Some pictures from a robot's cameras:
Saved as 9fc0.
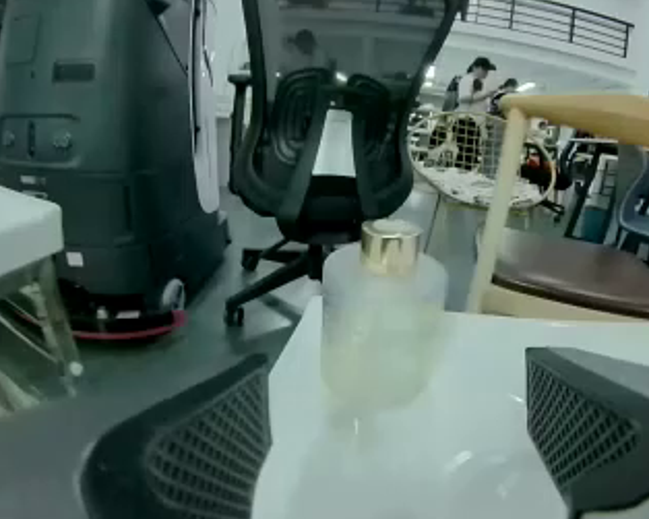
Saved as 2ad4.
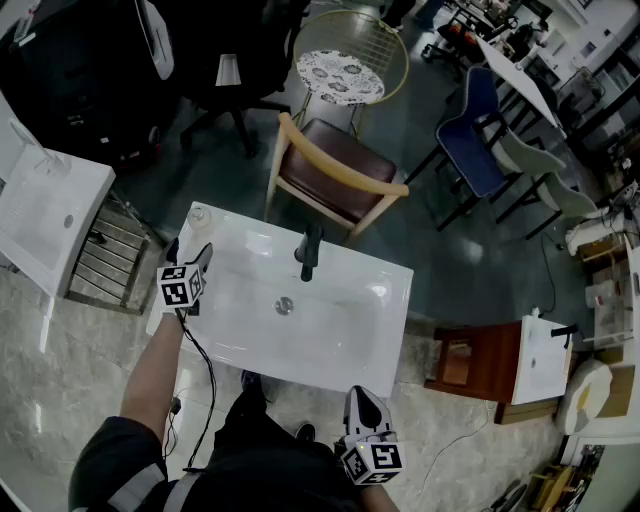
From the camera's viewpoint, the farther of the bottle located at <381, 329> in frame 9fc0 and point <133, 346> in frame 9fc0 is point <133, 346> in frame 9fc0.
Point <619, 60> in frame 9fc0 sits 319.5 cm from the camera.
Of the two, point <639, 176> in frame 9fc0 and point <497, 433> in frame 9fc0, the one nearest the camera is point <497, 433> in frame 9fc0.
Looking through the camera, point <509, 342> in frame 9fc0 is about 19.9 cm away.
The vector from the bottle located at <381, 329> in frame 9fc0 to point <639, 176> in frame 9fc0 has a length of 110.2 cm.
